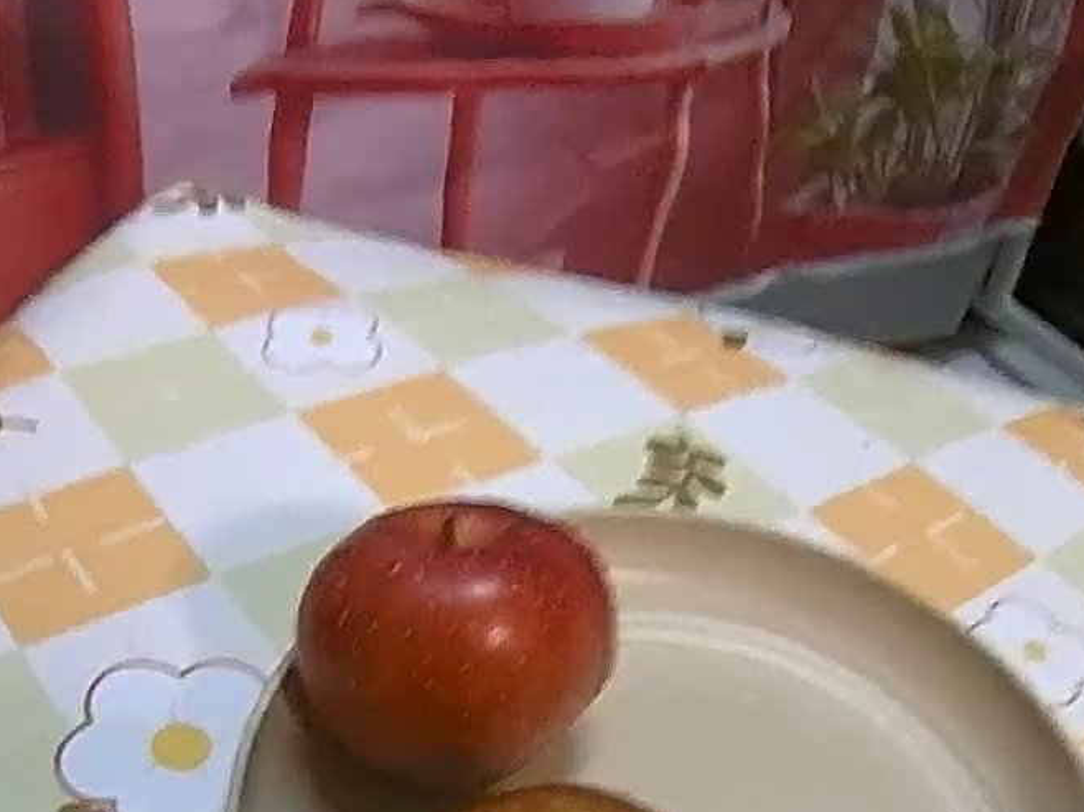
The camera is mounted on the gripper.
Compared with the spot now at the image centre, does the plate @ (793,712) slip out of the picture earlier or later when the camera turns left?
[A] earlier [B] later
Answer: A
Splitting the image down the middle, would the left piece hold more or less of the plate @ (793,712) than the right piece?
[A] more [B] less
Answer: B
